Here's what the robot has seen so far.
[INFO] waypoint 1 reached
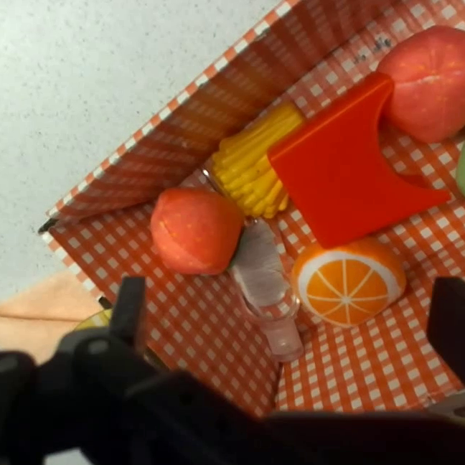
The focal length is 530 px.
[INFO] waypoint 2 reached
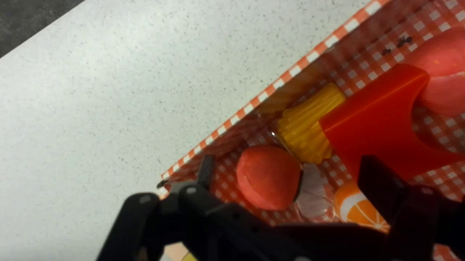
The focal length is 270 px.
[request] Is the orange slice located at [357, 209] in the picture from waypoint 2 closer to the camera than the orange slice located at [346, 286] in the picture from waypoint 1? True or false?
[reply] True.
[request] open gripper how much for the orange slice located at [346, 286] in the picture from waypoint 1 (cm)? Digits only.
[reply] 5.9
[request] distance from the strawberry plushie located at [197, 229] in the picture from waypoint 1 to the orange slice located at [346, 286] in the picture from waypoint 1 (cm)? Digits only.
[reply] 8.7
